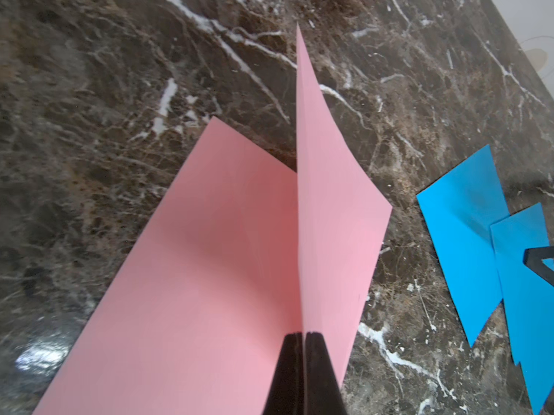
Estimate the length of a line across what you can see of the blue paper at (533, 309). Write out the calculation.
Real size ≈ 27.1 cm
Opposite edges: (511, 215), (552, 386)
Size in the image = √((552 − 511)² + (386 − 215)²) = 176 px
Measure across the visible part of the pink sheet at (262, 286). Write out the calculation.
Real size ≈ 18.9 cm
Opposite edges: (150, 219), (353, 341)
Size in the image = √((353 − 150)² + (341 − 219)²) = 237 px
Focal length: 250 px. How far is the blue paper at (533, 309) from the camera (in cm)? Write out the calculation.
Distance = focal length × real size / size in the image = 250 × 27.1 / 176 = 38.5 cm
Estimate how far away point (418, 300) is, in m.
0.271
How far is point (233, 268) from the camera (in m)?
0.183
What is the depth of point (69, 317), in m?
0.137
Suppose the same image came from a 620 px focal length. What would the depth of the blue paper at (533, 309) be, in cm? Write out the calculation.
Distance = focal length × real size / size in the image = 620 × 27.1 / 176 = 95.5 cm
